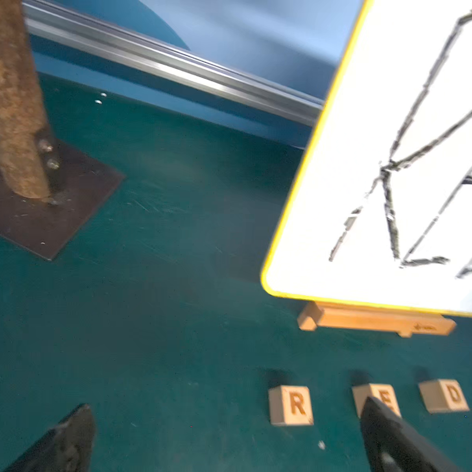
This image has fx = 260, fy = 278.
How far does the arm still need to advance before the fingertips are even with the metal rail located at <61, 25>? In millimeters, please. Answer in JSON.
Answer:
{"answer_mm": 354}
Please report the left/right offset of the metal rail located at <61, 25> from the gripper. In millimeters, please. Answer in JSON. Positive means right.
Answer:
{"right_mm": -206}
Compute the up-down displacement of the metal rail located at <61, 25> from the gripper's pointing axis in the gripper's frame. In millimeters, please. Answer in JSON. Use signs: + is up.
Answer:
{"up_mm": 176}
